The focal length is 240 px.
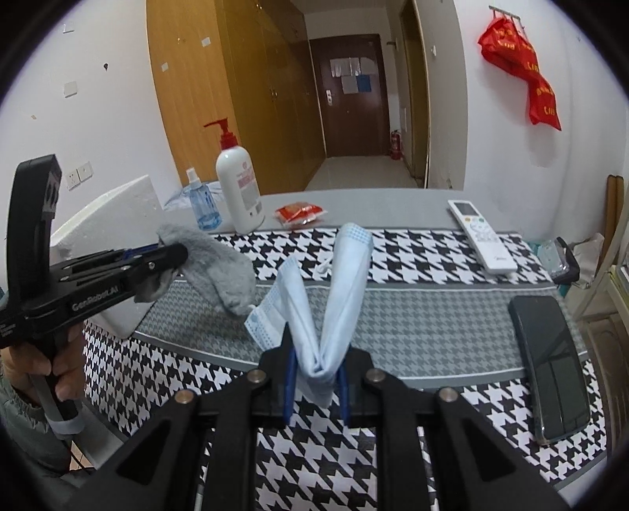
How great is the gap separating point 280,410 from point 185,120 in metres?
1.754

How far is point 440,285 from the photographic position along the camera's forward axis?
0.812ft

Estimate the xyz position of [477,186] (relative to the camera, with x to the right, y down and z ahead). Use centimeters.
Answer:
(88.5, -44.0, 104.5)

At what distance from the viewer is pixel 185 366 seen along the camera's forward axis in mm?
210

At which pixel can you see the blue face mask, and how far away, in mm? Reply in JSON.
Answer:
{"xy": [333, 298], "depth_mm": 105}

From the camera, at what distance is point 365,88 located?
279.9 centimetres

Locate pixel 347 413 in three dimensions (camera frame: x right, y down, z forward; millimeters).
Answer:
(10, 46, 66)

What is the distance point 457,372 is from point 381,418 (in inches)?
6.15

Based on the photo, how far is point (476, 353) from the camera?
0.175 meters

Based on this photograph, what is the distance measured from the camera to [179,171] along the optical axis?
1.479 m

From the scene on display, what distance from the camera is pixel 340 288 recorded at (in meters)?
0.106

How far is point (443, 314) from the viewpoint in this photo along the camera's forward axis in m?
0.217

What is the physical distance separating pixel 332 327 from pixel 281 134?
7.068 feet

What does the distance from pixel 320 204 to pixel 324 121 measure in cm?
356.3

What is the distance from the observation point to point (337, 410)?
0.538 ft

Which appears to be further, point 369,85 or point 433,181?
point 369,85

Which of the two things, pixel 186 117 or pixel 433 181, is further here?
pixel 433 181

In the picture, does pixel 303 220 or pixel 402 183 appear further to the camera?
pixel 402 183

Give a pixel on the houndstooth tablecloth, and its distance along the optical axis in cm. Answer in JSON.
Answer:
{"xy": [431, 327], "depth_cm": 20.9}
